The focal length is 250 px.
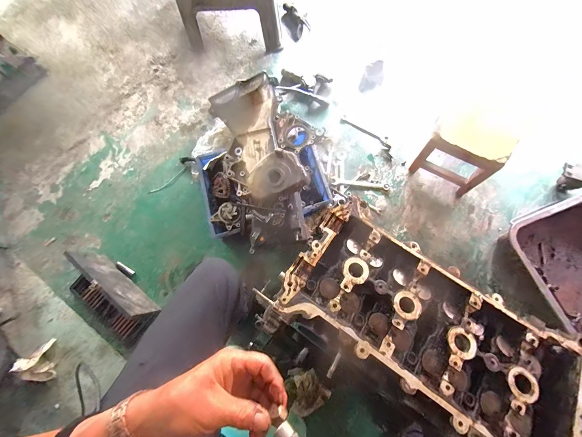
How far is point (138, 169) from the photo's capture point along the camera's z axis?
102.5cm

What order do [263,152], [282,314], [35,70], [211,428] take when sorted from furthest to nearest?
[35,70] → [263,152] → [282,314] → [211,428]

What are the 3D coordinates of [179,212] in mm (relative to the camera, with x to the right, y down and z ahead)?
(-437, -24, 984)

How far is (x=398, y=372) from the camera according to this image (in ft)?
1.09

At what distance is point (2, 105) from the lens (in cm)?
120.4

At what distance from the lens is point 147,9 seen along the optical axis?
4.189 feet

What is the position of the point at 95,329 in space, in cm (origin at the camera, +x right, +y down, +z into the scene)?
(-68.1, 38.8, 88.0)

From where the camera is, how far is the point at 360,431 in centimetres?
78.7

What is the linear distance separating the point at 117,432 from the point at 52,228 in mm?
1105

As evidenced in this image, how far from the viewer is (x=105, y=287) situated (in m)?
0.76

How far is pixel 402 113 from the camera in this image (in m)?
1.05

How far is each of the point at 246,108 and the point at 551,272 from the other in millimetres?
1125

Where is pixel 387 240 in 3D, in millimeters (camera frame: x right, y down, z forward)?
(162, 36, 421)

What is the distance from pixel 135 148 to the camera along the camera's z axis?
1.07 metres

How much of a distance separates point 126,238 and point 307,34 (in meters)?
1.20

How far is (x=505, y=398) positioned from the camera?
33.7cm

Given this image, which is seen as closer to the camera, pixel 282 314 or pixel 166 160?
pixel 282 314

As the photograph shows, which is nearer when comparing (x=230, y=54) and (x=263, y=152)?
(x=263, y=152)

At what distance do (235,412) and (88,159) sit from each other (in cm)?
122.1

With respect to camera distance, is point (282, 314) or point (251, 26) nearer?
point (282, 314)

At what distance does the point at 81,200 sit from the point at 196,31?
870 mm

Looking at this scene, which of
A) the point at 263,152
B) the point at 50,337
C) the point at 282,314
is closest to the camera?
the point at 282,314

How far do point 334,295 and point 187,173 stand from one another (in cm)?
85.0
